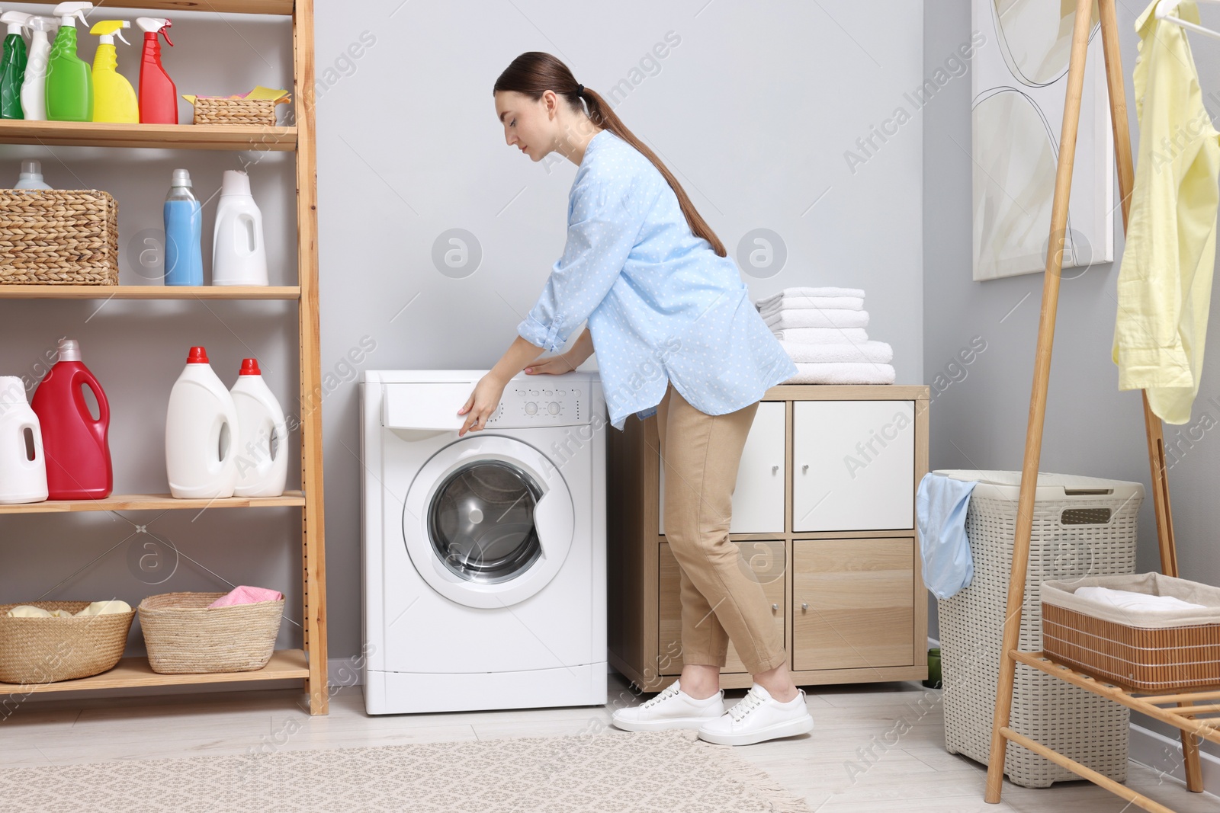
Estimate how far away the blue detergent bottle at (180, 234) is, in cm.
227.1
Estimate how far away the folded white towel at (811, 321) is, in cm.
245.3
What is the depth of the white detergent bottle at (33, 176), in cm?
222.5
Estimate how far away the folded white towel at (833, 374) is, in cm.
243.4
